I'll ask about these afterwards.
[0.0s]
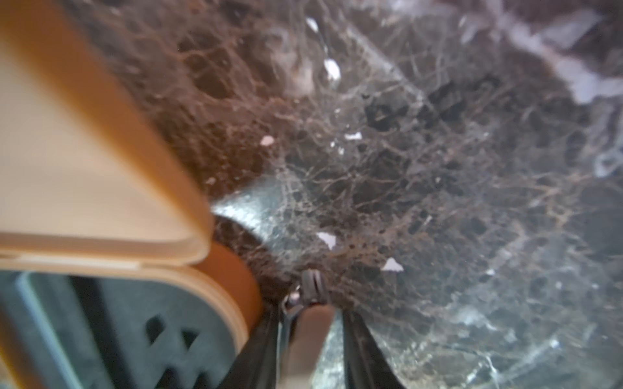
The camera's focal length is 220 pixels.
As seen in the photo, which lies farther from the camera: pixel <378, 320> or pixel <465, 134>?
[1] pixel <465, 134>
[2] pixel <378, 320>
2
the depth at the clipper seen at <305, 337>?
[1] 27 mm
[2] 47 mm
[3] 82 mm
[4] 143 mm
3
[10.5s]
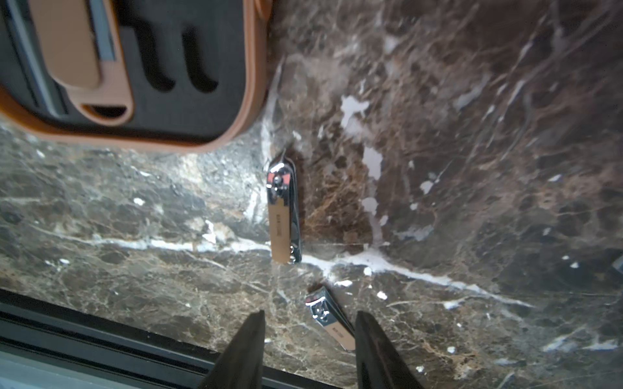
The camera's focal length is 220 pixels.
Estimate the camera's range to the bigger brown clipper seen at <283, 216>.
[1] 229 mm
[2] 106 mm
2
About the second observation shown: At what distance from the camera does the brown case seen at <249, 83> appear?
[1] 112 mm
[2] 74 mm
2
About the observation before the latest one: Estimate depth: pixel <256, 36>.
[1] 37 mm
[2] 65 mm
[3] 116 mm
2
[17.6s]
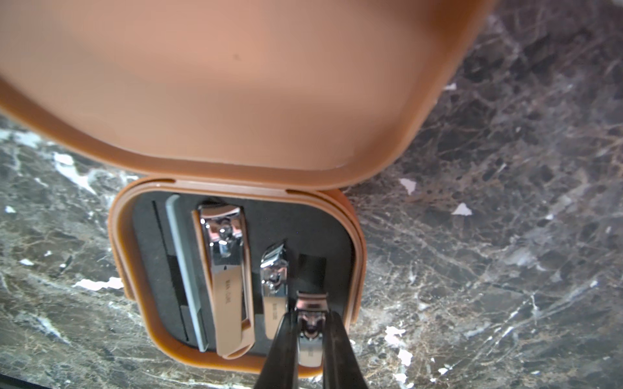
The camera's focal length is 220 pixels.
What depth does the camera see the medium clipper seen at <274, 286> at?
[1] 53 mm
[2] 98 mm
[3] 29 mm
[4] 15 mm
2
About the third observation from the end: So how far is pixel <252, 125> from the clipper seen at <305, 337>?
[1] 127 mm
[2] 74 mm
2
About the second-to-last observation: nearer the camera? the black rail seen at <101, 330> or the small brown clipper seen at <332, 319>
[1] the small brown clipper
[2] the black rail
1
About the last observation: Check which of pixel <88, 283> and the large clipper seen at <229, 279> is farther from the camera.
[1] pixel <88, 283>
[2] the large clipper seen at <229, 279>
1
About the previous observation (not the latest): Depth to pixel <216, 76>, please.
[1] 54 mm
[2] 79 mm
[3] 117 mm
2
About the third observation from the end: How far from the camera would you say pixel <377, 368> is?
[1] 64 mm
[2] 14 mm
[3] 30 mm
1
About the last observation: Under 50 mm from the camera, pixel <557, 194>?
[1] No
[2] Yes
1
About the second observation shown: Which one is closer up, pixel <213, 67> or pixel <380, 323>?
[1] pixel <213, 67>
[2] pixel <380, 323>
1
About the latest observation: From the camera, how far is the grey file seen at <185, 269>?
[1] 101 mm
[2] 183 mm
1
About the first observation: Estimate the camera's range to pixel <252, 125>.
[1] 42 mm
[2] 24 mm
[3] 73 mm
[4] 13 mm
3
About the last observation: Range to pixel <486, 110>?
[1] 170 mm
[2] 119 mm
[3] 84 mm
3
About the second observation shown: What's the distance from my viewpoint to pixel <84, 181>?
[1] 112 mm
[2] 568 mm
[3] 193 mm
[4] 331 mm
1
